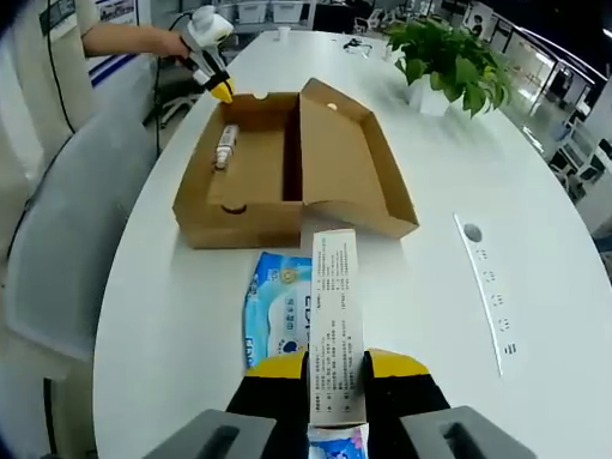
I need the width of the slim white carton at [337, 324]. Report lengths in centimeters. It measures about 2.6 centimeters.
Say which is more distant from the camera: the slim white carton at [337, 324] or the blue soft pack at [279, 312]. I'd go with the blue soft pack.
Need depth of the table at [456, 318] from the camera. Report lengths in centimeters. It's roughly 31.0 centimeters from the lens.
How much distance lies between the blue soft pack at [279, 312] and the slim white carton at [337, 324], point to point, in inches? Approximately 5.6 inches.
